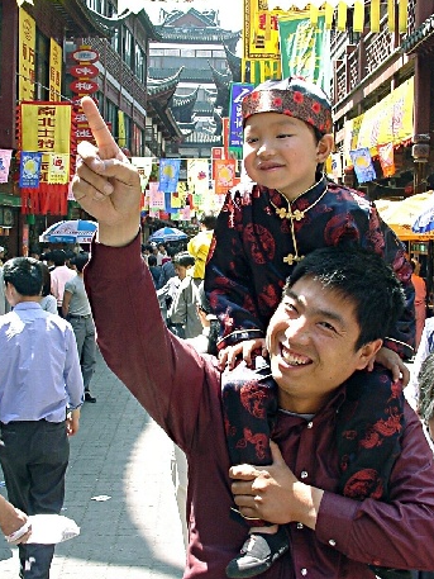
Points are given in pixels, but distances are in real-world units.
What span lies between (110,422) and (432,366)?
304 inches

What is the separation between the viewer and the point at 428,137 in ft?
43.4

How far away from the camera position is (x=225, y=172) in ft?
84.5

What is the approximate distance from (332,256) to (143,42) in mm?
39787

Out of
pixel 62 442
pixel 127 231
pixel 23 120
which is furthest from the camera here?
pixel 23 120

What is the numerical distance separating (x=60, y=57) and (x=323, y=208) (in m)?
21.7

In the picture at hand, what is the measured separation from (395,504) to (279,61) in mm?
13635

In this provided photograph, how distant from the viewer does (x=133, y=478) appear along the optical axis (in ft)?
24.9

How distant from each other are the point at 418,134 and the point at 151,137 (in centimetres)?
3079

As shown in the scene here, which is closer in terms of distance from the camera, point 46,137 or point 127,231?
point 127,231

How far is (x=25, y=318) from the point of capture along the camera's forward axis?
5058mm

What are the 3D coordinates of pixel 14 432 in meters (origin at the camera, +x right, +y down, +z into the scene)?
(-1.28, 0.91, 4.96)

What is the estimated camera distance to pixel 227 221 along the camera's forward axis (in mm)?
2218

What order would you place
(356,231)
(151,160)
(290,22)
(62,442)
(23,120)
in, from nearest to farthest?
(356,231), (62,442), (290,22), (23,120), (151,160)

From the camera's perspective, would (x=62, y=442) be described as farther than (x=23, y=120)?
No

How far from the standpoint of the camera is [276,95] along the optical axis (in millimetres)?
2093

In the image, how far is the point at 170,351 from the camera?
1.85 m

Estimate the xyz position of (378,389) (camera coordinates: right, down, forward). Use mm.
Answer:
(389, 240, 1891)

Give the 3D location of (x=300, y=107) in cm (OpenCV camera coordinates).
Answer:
(22, -48, 210)

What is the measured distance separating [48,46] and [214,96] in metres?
42.3

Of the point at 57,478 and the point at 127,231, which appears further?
the point at 57,478

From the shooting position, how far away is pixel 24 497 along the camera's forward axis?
16.7 ft

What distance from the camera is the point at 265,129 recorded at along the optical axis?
7.03ft
